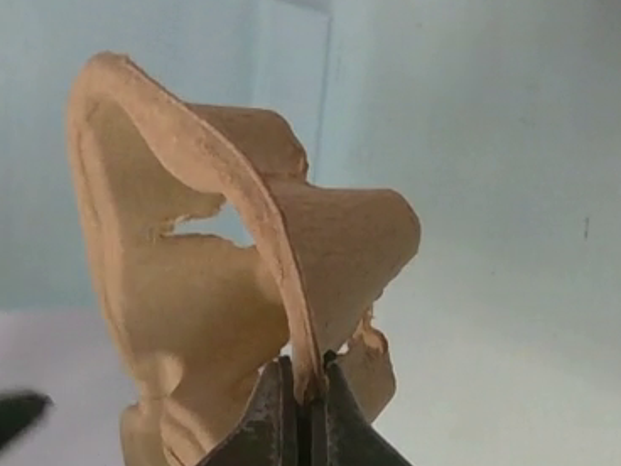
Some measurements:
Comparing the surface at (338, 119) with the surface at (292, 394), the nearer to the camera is the surface at (292, 394).
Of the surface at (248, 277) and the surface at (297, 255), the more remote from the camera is the surface at (248, 277).
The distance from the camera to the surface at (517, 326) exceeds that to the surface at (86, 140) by 0.199 m.
